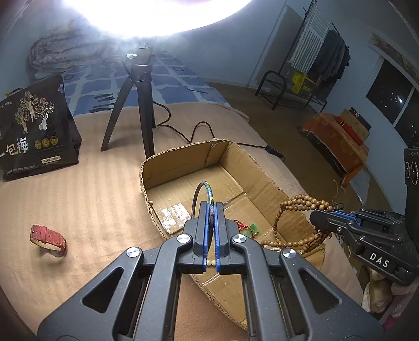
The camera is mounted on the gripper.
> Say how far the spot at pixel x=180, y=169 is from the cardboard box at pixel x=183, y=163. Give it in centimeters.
1.2 cm
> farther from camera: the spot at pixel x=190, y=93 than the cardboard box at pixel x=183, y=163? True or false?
true
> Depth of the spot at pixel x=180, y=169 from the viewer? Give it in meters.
0.261 m
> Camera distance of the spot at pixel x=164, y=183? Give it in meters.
0.252 m
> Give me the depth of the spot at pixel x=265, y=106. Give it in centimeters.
165.0 cm
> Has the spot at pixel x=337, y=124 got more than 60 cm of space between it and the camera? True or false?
true
